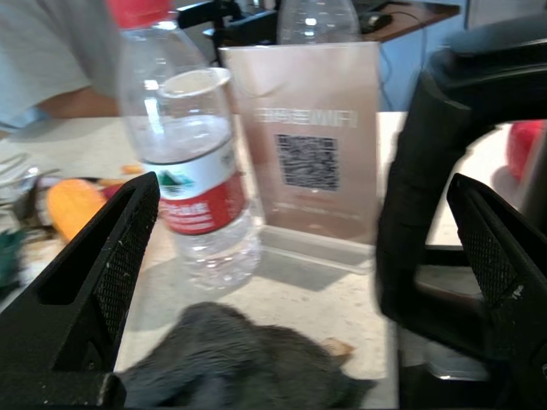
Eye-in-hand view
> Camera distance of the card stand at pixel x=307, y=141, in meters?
around 0.27 m
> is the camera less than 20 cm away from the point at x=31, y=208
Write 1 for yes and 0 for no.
0
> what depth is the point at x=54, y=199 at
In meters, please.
around 0.36 m
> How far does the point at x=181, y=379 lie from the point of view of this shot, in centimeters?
around 18 cm
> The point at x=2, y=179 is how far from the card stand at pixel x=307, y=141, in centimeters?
around 37 cm
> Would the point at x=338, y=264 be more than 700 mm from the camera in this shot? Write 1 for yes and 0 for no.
0
